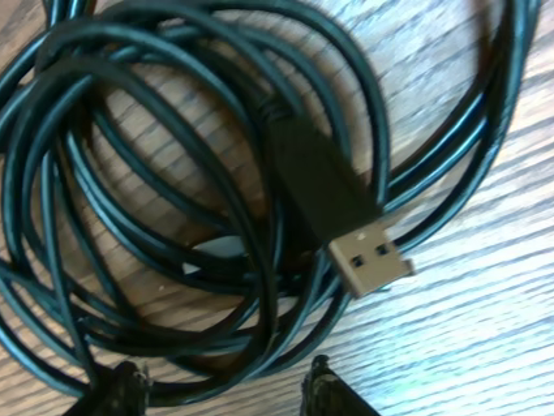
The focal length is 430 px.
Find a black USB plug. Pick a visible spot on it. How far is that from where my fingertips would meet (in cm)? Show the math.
Where the fingertips would meet: at (225, 385), depth: about 9.5 cm
Black USB plug: at (322, 184), depth: about 9.3 cm
Forward = object depth - fingertip depth = 9.3 - 9.5 = -0.2 cm
Right of the fingertips: about 2.1 cm
Down from the fingertips: about -4.5 cm
Straight-line distance = sqrt(forward^2 + right^2 + down^2) = sqrt((-0.2)^2 + 2.1^2 + (-4.5)^2) = 5.0 cm
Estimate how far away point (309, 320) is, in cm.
13.9
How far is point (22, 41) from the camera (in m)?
0.129
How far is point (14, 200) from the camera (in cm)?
11.9
